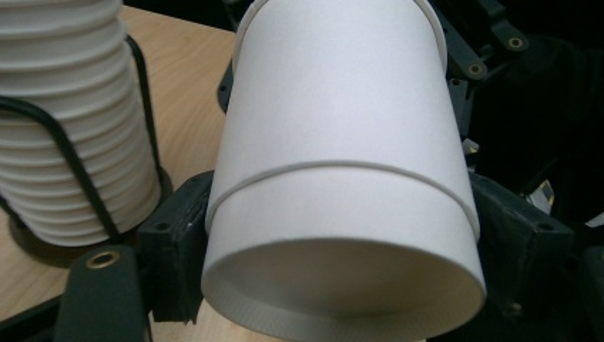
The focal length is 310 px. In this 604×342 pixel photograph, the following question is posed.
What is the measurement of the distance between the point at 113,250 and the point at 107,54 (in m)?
0.128

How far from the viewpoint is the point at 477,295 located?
0.211 ft

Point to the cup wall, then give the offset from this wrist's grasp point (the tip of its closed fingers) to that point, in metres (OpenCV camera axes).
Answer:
(334,141), offset (-0.004, -0.013, -0.055)

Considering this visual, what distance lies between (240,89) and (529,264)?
7.9 cm

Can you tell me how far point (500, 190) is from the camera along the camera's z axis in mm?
81

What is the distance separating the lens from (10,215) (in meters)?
0.202

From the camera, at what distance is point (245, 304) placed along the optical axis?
0.081 meters

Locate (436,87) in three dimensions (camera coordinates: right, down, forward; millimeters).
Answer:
(33, -21, 77)

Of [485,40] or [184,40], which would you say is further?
[184,40]

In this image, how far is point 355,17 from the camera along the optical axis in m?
0.075

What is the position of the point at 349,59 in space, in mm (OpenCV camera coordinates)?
(10, -25, 68)

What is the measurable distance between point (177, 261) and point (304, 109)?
4.2cm

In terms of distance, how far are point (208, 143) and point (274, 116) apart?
268mm

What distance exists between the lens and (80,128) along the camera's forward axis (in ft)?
0.511

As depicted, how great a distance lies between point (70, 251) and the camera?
0.669 ft

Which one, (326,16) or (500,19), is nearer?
(326,16)

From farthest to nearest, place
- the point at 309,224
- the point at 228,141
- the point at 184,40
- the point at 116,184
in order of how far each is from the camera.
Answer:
the point at 184,40, the point at 116,184, the point at 228,141, the point at 309,224

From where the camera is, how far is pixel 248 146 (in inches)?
2.64
